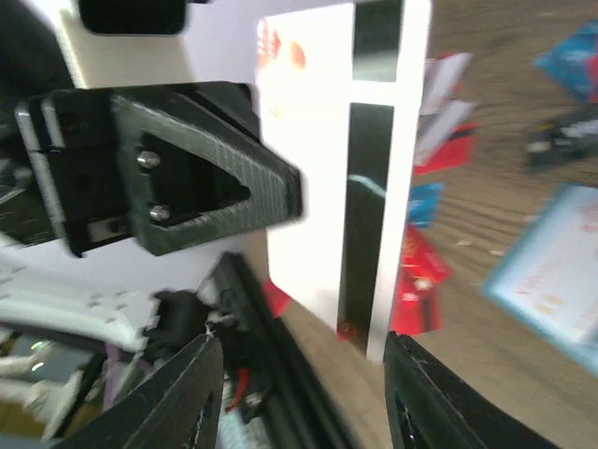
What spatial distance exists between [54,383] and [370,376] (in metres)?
1.338

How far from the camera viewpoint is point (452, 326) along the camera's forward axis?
11.71 inches

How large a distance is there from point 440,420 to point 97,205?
0.144 m

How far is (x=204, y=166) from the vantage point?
0.502ft

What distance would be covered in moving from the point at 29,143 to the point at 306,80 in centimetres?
11.0

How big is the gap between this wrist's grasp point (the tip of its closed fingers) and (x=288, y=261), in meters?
0.035

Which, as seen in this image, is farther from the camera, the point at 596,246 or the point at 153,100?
the point at 596,246

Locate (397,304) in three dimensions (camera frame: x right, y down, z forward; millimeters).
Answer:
(97, 77, 353)

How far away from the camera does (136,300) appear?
444 millimetres

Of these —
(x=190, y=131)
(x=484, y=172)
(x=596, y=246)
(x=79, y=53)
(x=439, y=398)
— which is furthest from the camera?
(x=484, y=172)

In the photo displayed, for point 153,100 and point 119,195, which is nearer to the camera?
point 153,100

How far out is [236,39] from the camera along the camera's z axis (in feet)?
2.220

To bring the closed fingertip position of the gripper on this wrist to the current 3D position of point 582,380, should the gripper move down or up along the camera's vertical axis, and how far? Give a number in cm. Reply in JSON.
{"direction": "down", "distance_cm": 5.9}

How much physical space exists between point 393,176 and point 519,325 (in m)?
0.237

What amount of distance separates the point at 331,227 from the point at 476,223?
27.0 centimetres

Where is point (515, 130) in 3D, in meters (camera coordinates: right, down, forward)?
(0.203, -0.087, 0.336)

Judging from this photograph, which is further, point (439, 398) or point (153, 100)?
point (153, 100)

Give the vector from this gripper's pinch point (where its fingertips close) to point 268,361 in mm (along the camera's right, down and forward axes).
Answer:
(-38, 140, 369)

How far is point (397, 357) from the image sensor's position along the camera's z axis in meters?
0.088

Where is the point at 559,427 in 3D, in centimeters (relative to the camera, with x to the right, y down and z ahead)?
(15.6, 12.1, 21.5)

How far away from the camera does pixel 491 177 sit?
1.095ft

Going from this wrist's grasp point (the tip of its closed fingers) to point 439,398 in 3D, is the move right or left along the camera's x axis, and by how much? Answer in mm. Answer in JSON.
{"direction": "right", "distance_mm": 23}

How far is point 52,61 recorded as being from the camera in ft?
0.589

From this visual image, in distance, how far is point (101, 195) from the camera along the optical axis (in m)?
0.150

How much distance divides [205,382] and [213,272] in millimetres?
725

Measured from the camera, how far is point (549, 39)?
1.153 feet

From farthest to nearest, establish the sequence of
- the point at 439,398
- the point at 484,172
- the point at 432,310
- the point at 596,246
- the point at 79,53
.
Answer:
the point at 484,172 > the point at 432,310 > the point at 596,246 > the point at 79,53 > the point at 439,398
